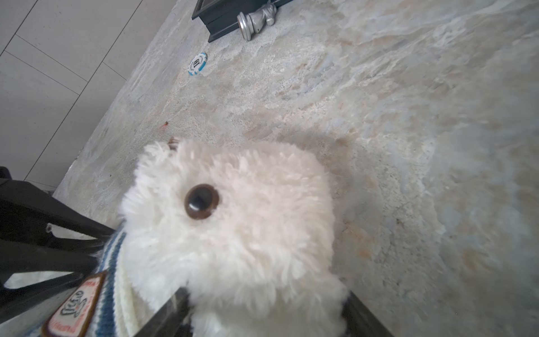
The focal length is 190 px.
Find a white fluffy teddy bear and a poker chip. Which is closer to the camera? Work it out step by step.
White fluffy teddy bear: at (227, 213), depth ~ 8.4 cm
Poker chip: at (197, 63), depth ~ 31.2 cm
Depths: 8.4 < 31.2
Closer: white fluffy teddy bear
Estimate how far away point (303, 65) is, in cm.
20.1
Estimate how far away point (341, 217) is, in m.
0.137
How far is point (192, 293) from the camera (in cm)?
7.5
